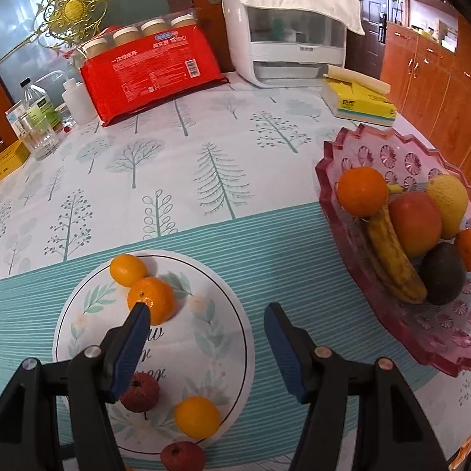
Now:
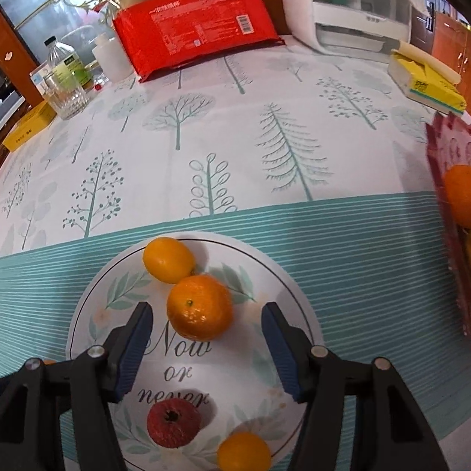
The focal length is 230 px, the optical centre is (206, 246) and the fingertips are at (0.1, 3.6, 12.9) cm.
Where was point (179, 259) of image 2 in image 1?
[135, 268]
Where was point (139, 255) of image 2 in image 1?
[107, 270]
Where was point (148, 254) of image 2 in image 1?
[113, 266]
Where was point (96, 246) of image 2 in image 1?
[73, 267]
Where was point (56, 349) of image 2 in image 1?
[44, 352]
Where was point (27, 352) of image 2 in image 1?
[18, 359]
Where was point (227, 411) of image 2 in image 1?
[181, 382]
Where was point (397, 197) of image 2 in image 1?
[310, 206]
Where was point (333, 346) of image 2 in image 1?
[257, 323]
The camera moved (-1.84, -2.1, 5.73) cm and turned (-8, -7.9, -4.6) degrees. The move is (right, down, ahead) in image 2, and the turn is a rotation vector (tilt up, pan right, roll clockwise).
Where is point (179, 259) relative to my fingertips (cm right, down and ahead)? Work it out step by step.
Match in image 1: (135, 268)
Lens distortion: small
With the camera's turn undone = (135, 268) rotated by (8, 7.9, 4.6) degrees = (168, 231)
Shift in y = 231 - 259 = -28 px
Pixels from centre = 231 - 246 = -15 px
Depth = (focal length · move down - pixels from centre · move ahead) / shift = (230 · (-2.1) - (-15) · 5.73) / (-28) = (-483 - (-85.95)) / (-28) = -397.05 / (-28) = 14.2 cm
Right of the camera = (x - centre x) · depth / focal length = (179 - 206) · 14.2 / 230 = -1.7 cm
Down from the camera = (y - centre y) · depth / focal length = (259 - 246) · 14.2 / 230 = 0.8 cm
Offset = (right, down, depth) - fingertips = (-1.7, 0.8, 14.2) - (0.1, 3.6, 12.9) = (-1.8, -2.8, 1.3) cm
Between the fingers? no
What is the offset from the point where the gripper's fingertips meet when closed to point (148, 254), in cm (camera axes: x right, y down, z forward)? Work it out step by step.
Match in image 1: (113, 266)
Lens distortion: small
With the camera's turn undone = (113, 266) rotated by (8, 7.9, 4.6) degrees = (148, 228)
Shift in y = 228 - 254 = -26 px
Pixels from centre = 228 - 246 = -18 px
Depth = (focal length · move down - pixels from centre · move ahead) / shift = (230 · (-2.1) - (-18) · 5.73) / (-26) = (-483 - (-103.14)) / (-26) = -379.86 / (-26) = 14.6 cm
Right of the camera = (x - centre x) · depth / focal length = (148 - 206) · 14.6 / 230 = -3.7 cm
Down from the camera = (y - centre y) · depth / focal length = (254 - 246) · 14.6 / 230 = 0.5 cm
Offset = (right, down, depth) - fingertips = (-3.7, 0.5, 14.6) - (0.1, 3.6, 12.9) = (-3.8, -3.1, 1.7) cm
Between the fingers? no
